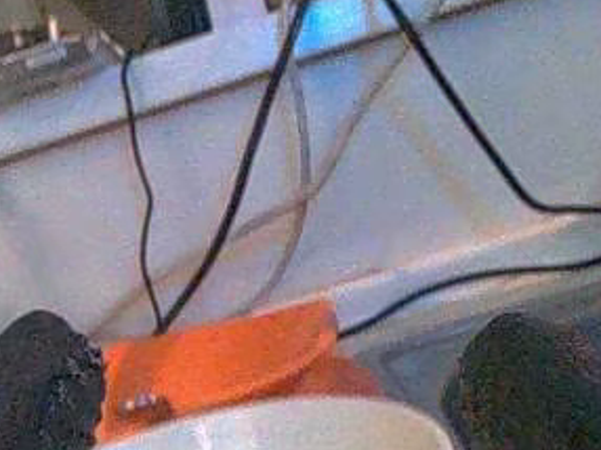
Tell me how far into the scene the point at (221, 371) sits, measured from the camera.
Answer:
Looks like 47.6 centimeters.
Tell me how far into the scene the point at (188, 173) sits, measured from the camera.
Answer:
Looks like 59.5 centimeters.
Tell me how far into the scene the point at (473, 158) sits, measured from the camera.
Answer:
Looks like 60.9 centimeters.
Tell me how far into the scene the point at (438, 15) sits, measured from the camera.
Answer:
Looks like 58.9 centimeters.
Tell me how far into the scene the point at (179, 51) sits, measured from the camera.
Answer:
Looks like 57.7 centimeters.
